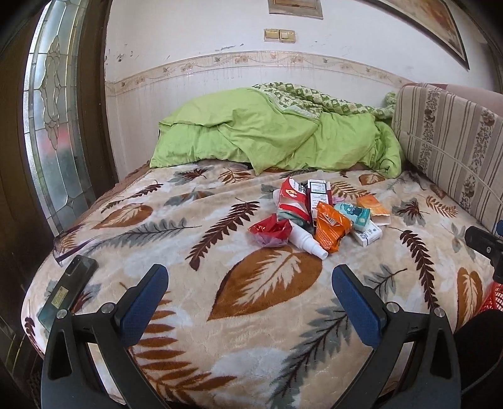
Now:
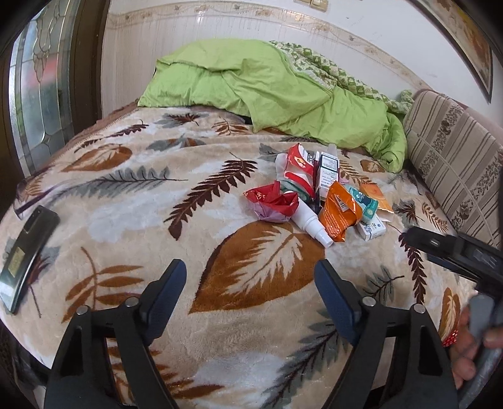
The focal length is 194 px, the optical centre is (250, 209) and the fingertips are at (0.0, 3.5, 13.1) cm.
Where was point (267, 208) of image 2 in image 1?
[265, 236]
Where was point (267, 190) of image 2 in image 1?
[266, 222]
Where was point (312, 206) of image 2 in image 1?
[310, 228]
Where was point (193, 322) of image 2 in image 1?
[211, 327]
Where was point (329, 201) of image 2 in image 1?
[319, 220]
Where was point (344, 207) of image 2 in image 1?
[332, 221]
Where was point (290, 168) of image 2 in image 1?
[284, 200]
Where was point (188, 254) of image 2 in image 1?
[206, 280]
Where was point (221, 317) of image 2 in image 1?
[233, 321]
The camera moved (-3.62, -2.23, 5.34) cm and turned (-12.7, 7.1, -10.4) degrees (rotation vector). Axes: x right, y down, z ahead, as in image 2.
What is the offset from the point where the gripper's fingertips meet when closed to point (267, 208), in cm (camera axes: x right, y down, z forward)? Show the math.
In image 1: (265, 236)
Lens distortion: small
With the camera's turn undone = (265, 236) rotated by (12.7, -7.1, 10.4) degrees = (240, 193)
Shift in x = 240 - 267 = -27 px
Pixels from centre = 240 - 250 = -10 px
Depth = (focal length · move right - pixels from centre · move ahead) / shift = (194 · (-3.62) - (-10) · 5.34) / (-27) = (-702.28 - (-53.4)) / (-27) = -648.88 / (-27) = 24.0 cm
Right of the camera = (x - centre x) · depth / focal length = (267 - 250) · 24.0 / 194 = 2.1 cm
Down from the camera = (y - centre y) · depth / focal length = (208 - 209) · 24.0 / 194 = -0.1 cm
Offset = (right, down, depth) - fingertips = (2.1, -0.1, 24.0) - (0.0, 3.5, 13.1) = (2.1, -3.6, 10.9) cm
Between the fingers? no
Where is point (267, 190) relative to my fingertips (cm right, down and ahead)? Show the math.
In image 1: (266, 222)
Lens distortion: small
With the camera's turn undone = (266, 222) rotated by (12.7, -7.1, 10.4) degrees = (243, 179)
Shift in x = 243 - 267 = -24 px
Pixels from centre = 243 - 250 = -7 px
Depth = (focal length · move right - pixels from centre · move ahead) / shift = (194 · (-3.62) - (-7) · 5.34) / (-24) = (-702.28 - (-37.38)) / (-24) = -664.9 / (-24) = 27.7 cm
Right of the camera = (x - centre x) · depth / focal length = (267 - 250) · 27.7 / 194 = 2.4 cm
Down from the camera = (y - centre y) · depth / focal length = (190 - 209) · 27.7 / 194 = -2.7 cm
Offset = (right, down, depth) - fingertips = (2.4, -2.7, 27.7) - (0.0, 3.5, 13.1) = (2.4, -6.2, 14.6) cm
Between the fingers? no
